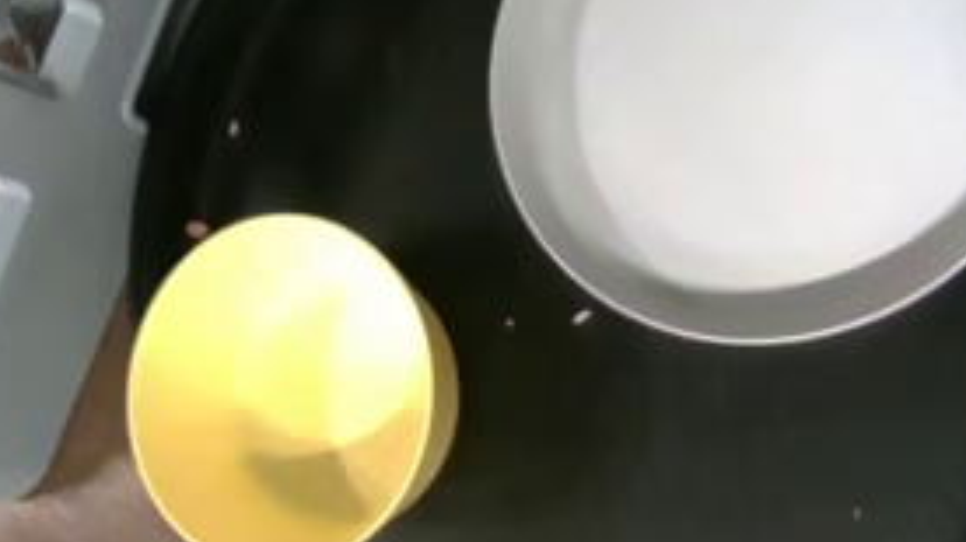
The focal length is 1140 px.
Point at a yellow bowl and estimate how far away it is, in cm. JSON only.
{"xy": [295, 410], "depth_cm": 42.8}
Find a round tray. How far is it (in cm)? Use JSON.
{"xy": [729, 533], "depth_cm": 37.1}
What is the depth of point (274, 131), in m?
0.449
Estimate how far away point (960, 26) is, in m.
0.363
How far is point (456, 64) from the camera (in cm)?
42.5
